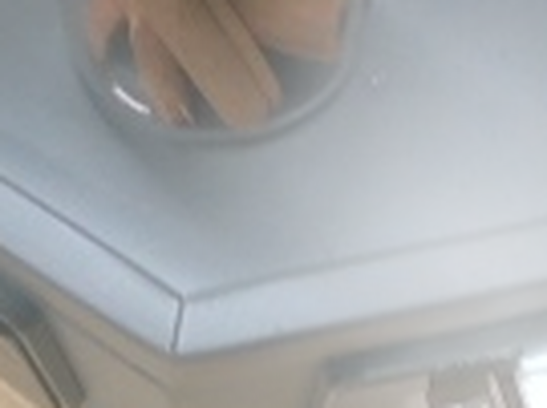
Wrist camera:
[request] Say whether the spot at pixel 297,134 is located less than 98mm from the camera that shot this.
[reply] No.
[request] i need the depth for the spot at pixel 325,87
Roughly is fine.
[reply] 158mm.
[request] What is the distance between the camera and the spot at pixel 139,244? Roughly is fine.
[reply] 147mm.
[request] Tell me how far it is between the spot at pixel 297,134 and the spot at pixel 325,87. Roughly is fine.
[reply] 10mm.
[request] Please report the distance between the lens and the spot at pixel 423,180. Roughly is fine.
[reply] 156mm.
